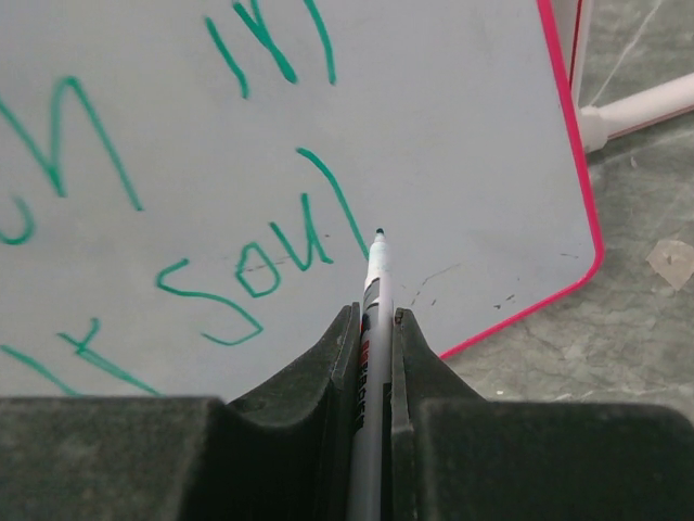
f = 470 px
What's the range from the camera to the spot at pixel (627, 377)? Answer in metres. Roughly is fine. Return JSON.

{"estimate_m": 0.30}

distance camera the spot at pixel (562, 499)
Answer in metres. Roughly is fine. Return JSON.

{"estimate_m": 0.03}

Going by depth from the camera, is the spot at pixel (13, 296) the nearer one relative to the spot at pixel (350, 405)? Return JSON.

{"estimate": false}

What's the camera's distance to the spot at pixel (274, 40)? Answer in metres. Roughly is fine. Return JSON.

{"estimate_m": 0.19}

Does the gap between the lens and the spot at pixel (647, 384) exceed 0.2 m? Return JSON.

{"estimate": true}

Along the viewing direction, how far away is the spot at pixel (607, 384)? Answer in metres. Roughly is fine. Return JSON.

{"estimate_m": 0.30}

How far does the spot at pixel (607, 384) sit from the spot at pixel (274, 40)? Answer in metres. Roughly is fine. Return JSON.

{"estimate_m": 0.29}

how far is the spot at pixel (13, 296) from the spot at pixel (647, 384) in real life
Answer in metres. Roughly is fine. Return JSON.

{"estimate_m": 0.37}

